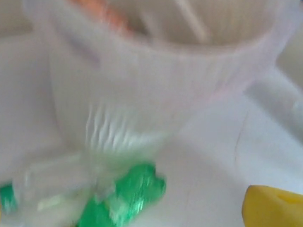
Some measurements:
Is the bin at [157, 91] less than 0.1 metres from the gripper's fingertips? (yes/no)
no
